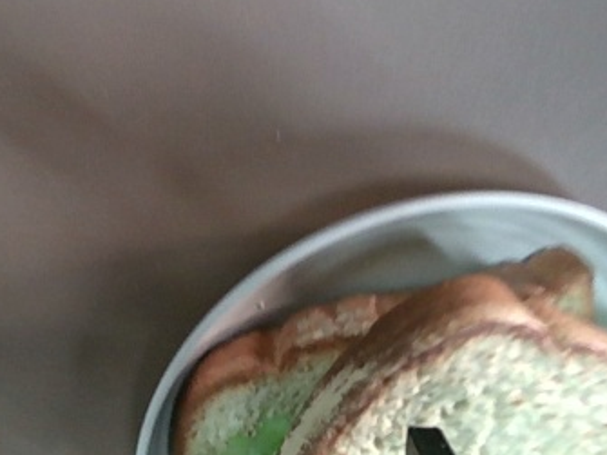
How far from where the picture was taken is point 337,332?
0.216m

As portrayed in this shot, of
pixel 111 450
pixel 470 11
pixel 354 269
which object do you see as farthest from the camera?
pixel 111 450

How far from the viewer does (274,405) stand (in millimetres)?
215

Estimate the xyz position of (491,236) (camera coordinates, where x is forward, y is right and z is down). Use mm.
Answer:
(233, 60, 3)

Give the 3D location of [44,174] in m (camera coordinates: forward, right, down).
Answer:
(0.201, -0.076, -0.015)

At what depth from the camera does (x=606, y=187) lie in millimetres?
244

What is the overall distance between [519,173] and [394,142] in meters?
0.045

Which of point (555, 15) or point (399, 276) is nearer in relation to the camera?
point (555, 15)

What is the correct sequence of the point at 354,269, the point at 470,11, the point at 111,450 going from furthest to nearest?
the point at 111,450, the point at 354,269, the point at 470,11

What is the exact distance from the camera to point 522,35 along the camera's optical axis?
8.40 inches

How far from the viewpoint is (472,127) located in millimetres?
223

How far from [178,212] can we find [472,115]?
0.096m

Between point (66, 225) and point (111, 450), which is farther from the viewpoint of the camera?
point (111, 450)

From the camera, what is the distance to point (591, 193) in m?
0.244

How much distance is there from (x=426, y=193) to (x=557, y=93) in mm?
51

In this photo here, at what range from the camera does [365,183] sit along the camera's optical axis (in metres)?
0.223

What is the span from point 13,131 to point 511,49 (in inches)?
5.89

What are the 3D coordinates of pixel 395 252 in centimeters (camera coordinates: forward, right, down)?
(22.9, 2.9, 0.8)

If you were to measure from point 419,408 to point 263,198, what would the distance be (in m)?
0.078

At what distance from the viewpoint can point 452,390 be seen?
0.179 m

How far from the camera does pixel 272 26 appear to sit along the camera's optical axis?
0.644ft

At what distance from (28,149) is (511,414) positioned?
0.149 m

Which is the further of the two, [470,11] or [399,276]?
[399,276]
